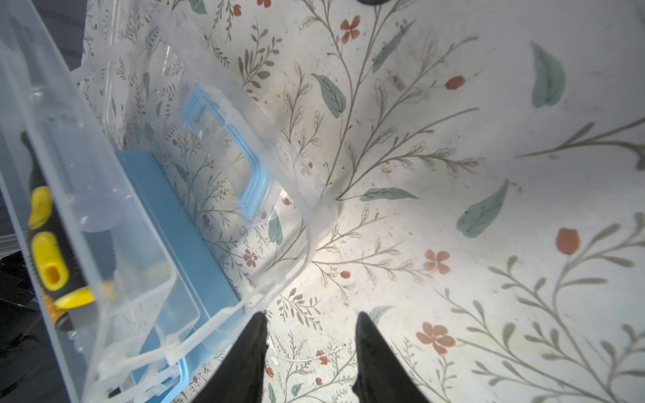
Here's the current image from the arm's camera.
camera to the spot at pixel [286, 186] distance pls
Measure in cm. approximately 18.6 cm
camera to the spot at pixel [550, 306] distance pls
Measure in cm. approximately 10.7 cm
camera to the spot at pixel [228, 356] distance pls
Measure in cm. approximately 7.0 cm
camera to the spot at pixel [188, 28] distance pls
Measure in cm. approximately 22.3 cm
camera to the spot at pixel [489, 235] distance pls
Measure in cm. approximately 11.6 cm
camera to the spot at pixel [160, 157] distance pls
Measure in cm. approximately 29.3 cm
